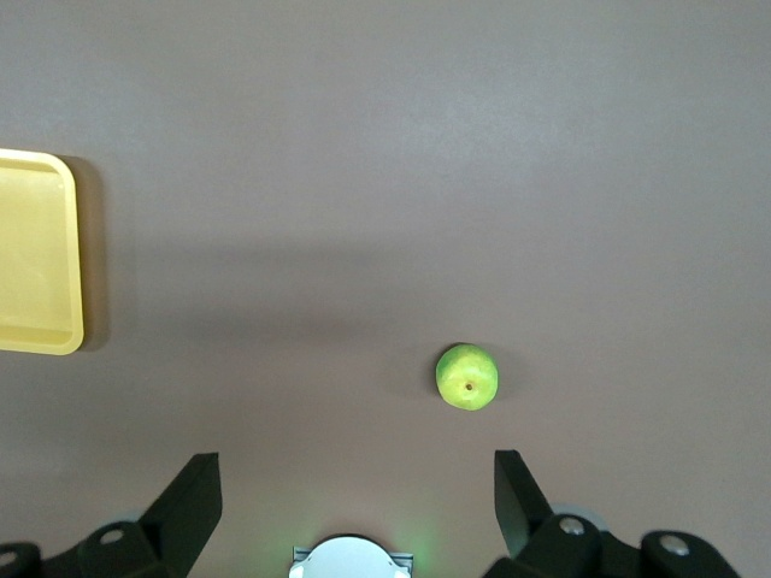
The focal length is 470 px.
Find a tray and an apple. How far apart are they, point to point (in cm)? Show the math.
Tray: at (42, 253), depth ≈ 61.9 cm
Apple: at (465, 376), depth ≈ 58.6 cm
Gap in the image plane ≈ 58.2 cm
Depth gap = 61.9 - 58.6 = 3.3 cm
Total distance = √(gap in the image plane² + depth gap²) = √(58.2² + 3.3²) = 58.3 cm
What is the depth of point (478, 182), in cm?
58.6
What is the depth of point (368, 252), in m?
0.612
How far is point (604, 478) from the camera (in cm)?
68.6
